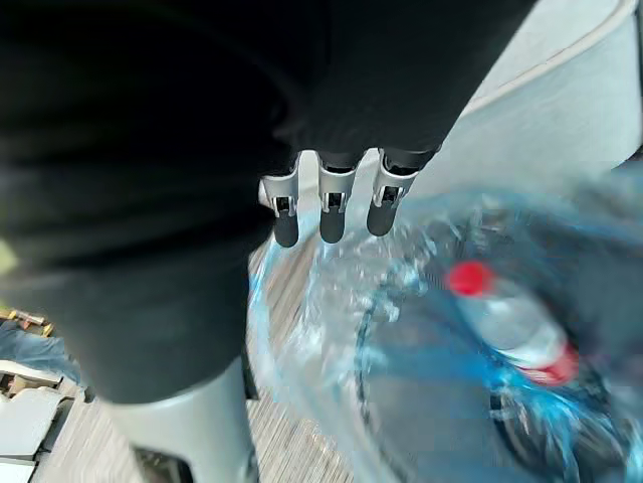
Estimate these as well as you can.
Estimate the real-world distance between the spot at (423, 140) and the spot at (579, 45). 19.1 centimetres
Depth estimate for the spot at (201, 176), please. 5.1 centimetres
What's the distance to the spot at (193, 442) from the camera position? 6.9 centimetres
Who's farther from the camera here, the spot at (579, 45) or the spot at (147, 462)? the spot at (579, 45)
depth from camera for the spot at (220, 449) 7.2 centimetres
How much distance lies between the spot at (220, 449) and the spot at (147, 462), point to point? 1.6 centimetres
